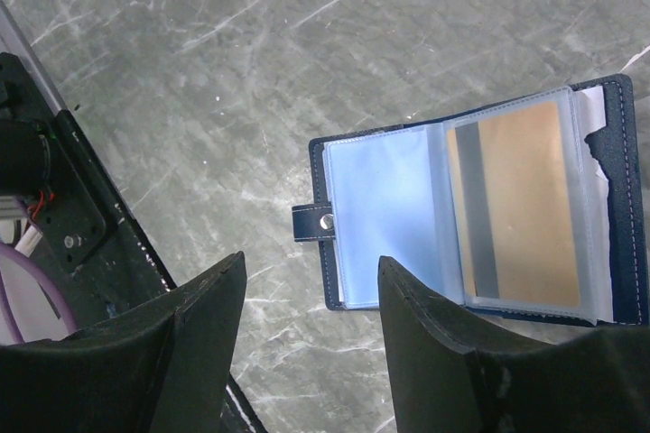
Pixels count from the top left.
Measuring sideways from the card holder located at 611,142, which edge of the frame, right or left, could a ruler reach in the shortest distance?

right

If you swept your gaze across the photo from one side edge to the other, which edge, right or left, should you start from to reach the card holder located at 611,142 as late as possible?

left

